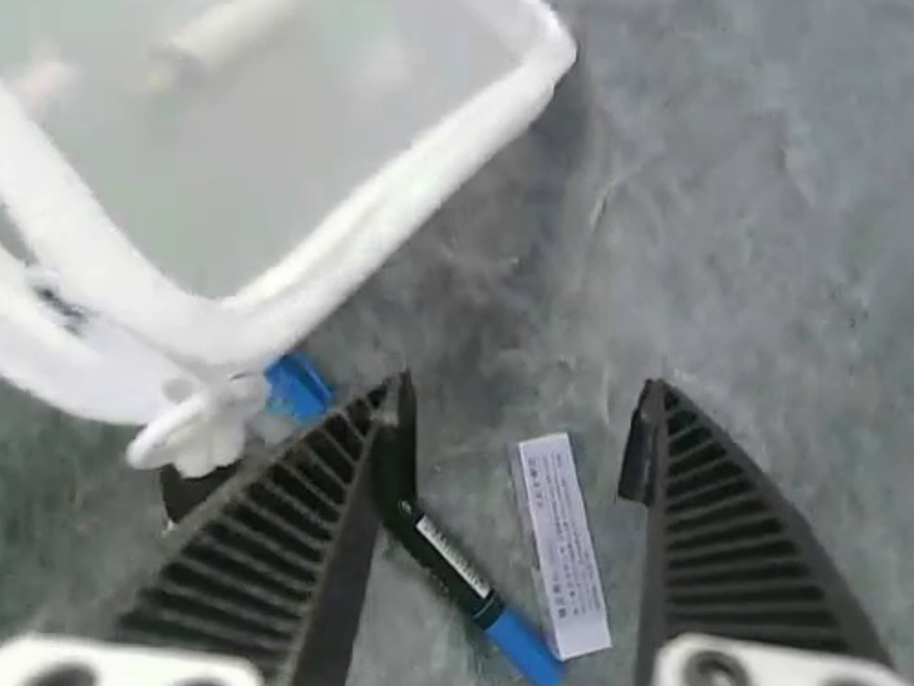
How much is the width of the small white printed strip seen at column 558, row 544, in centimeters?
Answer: approx. 1.9 cm
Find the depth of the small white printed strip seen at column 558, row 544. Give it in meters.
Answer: approx. 0.248 m
